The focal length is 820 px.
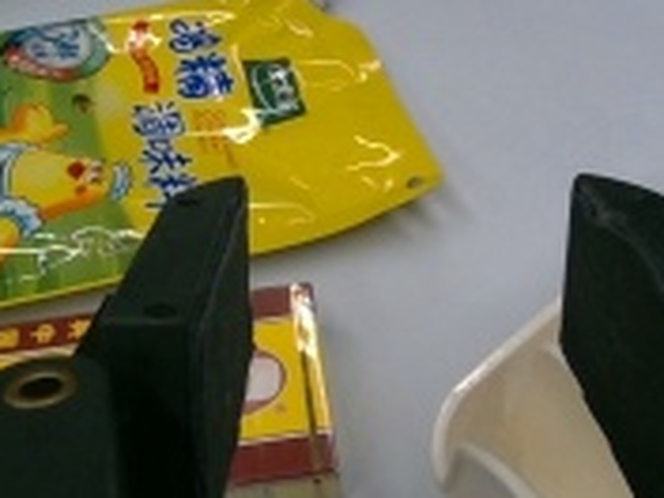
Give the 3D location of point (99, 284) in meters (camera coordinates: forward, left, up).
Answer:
(0.263, 0.074, -0.011)

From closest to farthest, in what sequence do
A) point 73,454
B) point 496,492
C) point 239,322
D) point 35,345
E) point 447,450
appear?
point 73,454, point 239,322, point 496,492, point 447,450, point 35,345

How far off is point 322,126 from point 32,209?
0.106 meters

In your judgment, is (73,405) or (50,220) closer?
(73,405)

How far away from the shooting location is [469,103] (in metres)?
0.320

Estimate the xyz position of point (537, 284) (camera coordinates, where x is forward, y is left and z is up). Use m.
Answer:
(0.270, -0.067, -0.011)

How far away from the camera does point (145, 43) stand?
13.02 inches

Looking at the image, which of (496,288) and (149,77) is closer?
(496,288)

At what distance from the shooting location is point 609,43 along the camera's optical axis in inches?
13.37

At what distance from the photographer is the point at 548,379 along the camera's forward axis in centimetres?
20.7

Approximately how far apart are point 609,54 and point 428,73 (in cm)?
7.7

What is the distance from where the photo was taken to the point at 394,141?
0.961 feet

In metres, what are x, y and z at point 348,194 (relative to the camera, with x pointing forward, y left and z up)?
(0.280, -0.006, 0.019)

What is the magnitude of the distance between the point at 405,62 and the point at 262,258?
11.2cm

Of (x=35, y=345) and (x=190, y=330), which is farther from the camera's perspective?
(x=35, y=345)

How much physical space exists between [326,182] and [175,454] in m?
0.214

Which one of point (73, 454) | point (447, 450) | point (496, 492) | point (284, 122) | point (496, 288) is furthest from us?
point (284, 122)

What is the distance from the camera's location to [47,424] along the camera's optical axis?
0.210ft

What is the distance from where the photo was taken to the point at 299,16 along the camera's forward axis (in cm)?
33.6

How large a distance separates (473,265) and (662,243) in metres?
0.195

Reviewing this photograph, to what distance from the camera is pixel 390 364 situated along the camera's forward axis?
25.6 cm

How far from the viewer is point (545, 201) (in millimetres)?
290
